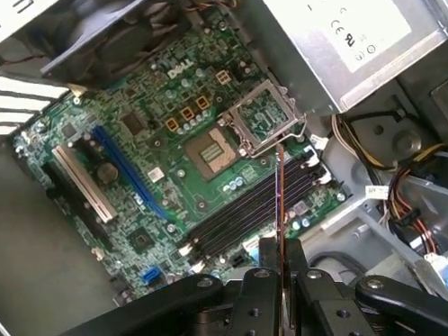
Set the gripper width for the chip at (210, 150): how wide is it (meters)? ~0.040 m.
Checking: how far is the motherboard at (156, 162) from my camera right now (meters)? ~0.353 m.
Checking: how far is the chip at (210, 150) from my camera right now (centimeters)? ~35.2 cm.
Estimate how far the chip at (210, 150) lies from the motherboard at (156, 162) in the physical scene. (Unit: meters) ~0.055 m.
